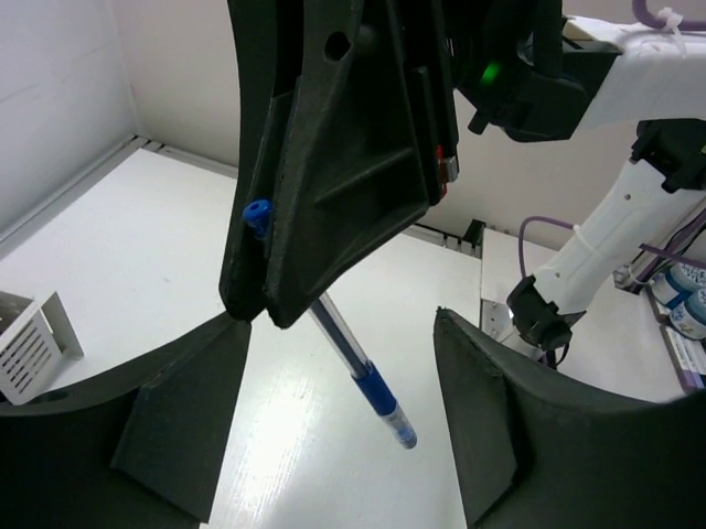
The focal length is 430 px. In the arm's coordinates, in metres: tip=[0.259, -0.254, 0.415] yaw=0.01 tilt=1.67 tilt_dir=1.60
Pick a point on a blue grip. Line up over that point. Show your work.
Blue grip: pixel (371, 385)
Going straight down, the gripper lands at: (336, 324)
Error right in the picture ≈ 0.018 m
Error up in the picture ≈ -0.003 m
Picture right, in the arm's axes = (cos(yaw), sin(yaw)) = (cos(0.01), sin(0.01)) = (1.000, 0.010)
Picture up, in the arm's axes = (-sin(yaw), cos(yaw)) = (-0.010, 1.000)
Move = error right × picture right + error up × picture up = 0.018 × (1.000, 0.010) + (-0.003) × (-0.010, 1.000) = (0.018, -0.003) m
New position = tip + move = (0.259, -0.254) + (0.018, -0.003) = (0.277, -0.257) m
Distance to move = √(0.018² + (-0.003)²) = 0.018 m
Already lined up (within 0.02 m)? 0.018 < 0.02, so yes
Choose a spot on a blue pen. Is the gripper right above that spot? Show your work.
Blue pen: pixel (256, 214)
Going straight down, the gripper lands at: (336, 324)
Error right in the picture ≈ -0.027 m
Error up in the picture ≈ 0.002 m
Picture right, in the arm's axes = (cos(yaw), sin(yaw)) = (cos(0.01), sin(0.01)) = (1.000, 0.010)
Picture up, in the arm's axes = (-sin(yaw), cos(yaw)) = (-0.010, 1.000)
Move = error right × picture right + error up × picture up = -0.027 × (1.000, 0.010) + 0.002 × (-0.010, 1.000) = (-0.027, 0.002) m
New position = tip + move = (0.259, -0.254) + (-0.027, 0.002) = (0.232, -0.252) m
Distance to move = √((-0.027)² + 0.002²) = 0.027 m
Lined up (within 0.02 m)? 0.027 ≥ 0.02, so no
